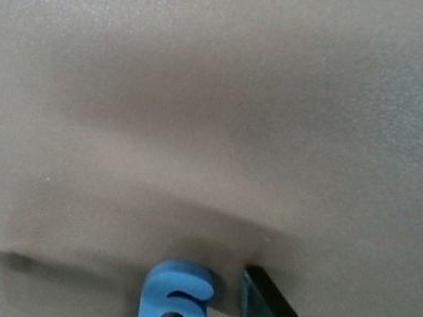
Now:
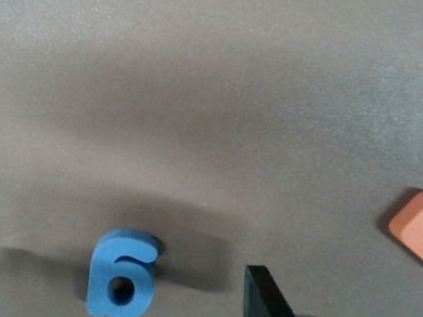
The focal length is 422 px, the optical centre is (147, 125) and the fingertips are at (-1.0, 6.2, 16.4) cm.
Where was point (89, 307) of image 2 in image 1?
out of view
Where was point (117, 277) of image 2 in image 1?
[169, 312]
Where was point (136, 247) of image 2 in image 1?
[190, 282]
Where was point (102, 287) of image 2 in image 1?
out of view
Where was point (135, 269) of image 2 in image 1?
[188, 306]
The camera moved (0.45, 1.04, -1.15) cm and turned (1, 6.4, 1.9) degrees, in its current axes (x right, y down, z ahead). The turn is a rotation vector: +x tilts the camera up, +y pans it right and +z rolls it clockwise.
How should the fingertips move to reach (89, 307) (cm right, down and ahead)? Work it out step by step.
In image 1: out of view, so can't triangulate
Depth by eye ≈ 15.1 cm
Right of the camera = (x − centre x) × depth ÷ focal length = (89 − 147) × 15.1 ÷ 422 = -2.1 cm
Down from the camera = (y − centre y) × depth ÷ focal length = (307 − 125) × 15.1 ÷ 422 = 6.5 cm
Offset = (right, down, depth) − fingertips = (-2.1, 6.5, 15.1) − (-1.0, 6.2, 16.4) = (-1.1, 0.3, -1.3) cm
Would closing now pinch that exact spot? yes
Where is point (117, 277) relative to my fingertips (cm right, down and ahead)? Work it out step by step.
In image 1: (169, 312)
Lens distortion: small
Without the rotation = (169, 312) rotated by (-1, -6.4, -1.9) degrees = (128, 321)
Disparity in y = 321 − 277 = 44 px
Pixels from centre = 321 − 125 = 196 px
Depth = (focal length × move down − pixels from centre × move ahead) ÷ disparity = (422 × 1.04 − 196 × (-1.15)) ÷ 44 = (438.88 − (-225.4)) ÷ 44 = 664.28 ÷ 44 = 15.1 cm
Right of the camera = (x − centre x) × depth ÷ focal length = (117 − 147) × 15.1 ÷ 422 = -1.1 cm
Down from the camera = (y − centre y) × depth ÷ focal length = (277 − 125) × 15.1 ÷ 422 = 5.4 cm
Offset = (right, down, depth) − fingertips = (-1.1, 5.4, 15.1) − (-1.0, 6.2, 16.4) = (-0.1, -0.8, -1.3) cm
Would closing now pinch that exact spot? yes
